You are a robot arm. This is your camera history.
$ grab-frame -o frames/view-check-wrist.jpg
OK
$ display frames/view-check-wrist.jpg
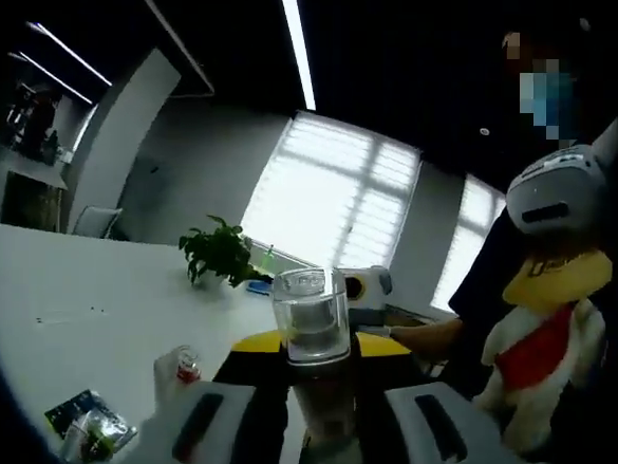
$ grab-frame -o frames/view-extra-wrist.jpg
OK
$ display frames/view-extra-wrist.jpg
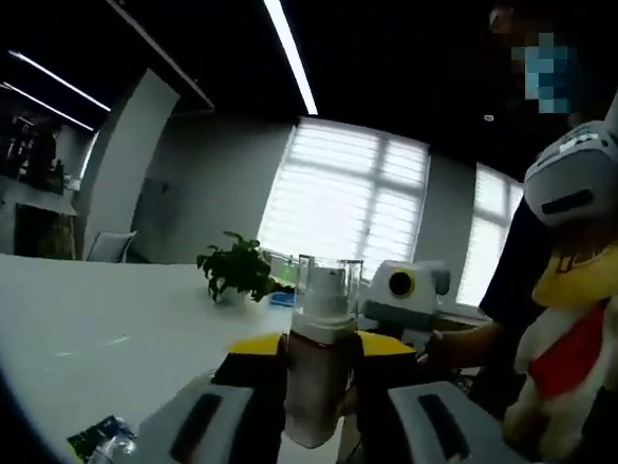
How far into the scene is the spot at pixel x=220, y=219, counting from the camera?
2.71 meters
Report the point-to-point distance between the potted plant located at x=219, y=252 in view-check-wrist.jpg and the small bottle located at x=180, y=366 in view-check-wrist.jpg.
0.72 meters
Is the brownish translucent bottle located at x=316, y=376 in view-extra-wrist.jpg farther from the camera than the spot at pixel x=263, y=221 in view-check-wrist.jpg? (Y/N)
N
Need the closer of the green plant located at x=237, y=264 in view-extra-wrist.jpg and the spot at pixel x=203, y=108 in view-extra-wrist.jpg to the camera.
the green plant located at x=237, y=264 in view-extra-wrist.jpg
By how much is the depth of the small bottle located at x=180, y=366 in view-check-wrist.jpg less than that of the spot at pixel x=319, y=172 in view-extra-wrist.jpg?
2.35 meters
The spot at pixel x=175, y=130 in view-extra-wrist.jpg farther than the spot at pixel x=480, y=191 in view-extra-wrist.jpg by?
0.93 meters
